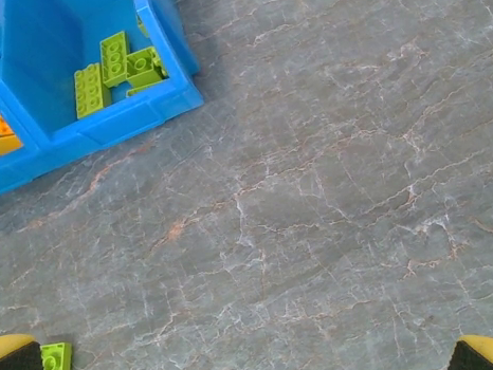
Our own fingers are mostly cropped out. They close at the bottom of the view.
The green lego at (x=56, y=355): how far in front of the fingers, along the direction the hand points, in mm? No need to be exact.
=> 187 millimeters
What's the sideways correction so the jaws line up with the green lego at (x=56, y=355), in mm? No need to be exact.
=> left: 159 millimeters
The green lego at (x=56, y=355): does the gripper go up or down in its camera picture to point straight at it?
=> down
